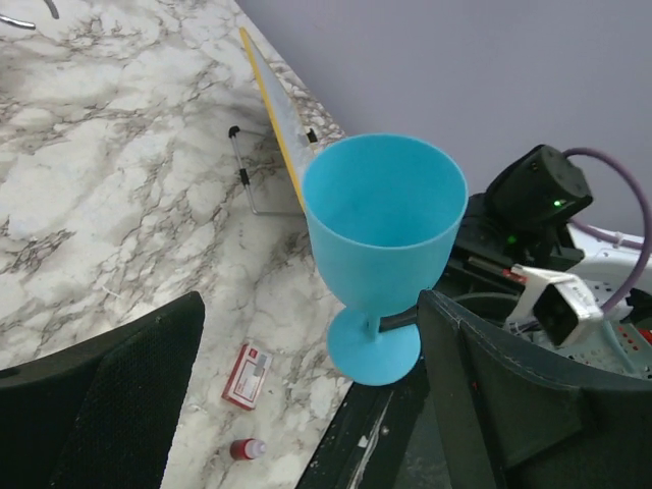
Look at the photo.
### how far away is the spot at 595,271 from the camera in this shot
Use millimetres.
Approx. 444mm.

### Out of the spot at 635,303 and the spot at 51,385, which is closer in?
The spot at 51,385.

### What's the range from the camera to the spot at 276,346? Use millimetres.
Approx. 520mm.

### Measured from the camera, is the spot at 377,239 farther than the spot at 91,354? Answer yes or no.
Yes.

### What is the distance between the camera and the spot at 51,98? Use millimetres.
Approx. 471mm.

